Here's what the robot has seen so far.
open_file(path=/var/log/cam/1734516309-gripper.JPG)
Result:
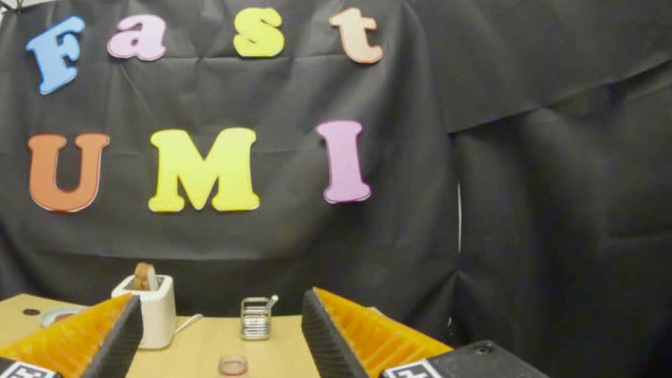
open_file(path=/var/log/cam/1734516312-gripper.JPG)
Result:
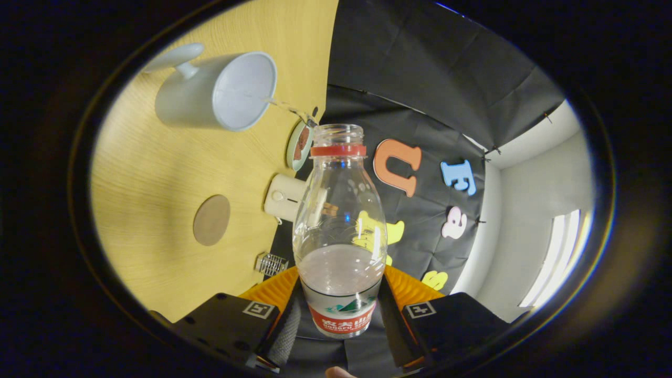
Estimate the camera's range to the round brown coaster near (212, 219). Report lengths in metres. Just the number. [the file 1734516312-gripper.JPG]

0.263

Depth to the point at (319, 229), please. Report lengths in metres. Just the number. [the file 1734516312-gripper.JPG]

0.092

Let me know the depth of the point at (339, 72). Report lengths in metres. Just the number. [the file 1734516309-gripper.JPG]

1.157

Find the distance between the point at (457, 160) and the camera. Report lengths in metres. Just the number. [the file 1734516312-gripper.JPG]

1.050

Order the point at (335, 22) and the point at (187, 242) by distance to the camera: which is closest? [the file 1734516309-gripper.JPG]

point at (187, 242)

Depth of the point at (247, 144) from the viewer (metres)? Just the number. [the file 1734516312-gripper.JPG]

0.314

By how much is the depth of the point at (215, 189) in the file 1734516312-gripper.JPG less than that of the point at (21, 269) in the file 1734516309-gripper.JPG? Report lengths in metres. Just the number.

0.533

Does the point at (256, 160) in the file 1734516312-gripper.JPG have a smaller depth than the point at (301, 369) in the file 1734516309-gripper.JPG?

Yes.

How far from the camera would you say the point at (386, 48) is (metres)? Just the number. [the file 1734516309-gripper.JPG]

1.212

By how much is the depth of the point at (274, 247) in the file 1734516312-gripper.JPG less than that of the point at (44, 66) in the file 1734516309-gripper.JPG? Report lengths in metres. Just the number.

0.147

